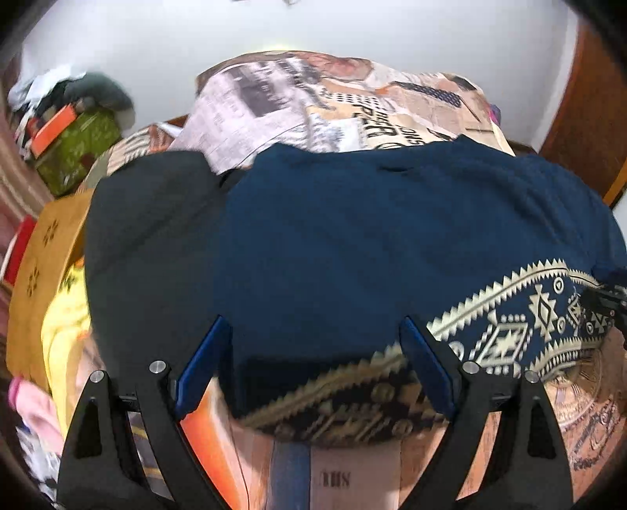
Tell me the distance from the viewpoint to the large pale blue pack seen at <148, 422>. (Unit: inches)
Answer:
large pale blue pack not found
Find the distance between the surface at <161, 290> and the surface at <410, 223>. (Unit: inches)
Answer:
roughly 7.2 inches
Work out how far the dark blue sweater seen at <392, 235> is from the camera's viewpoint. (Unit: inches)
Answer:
roughly 5.6 inches
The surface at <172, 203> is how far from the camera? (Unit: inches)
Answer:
roughly 8.2 inches
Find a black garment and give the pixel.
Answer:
<149, 243>
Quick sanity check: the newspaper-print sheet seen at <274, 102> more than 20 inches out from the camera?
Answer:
no
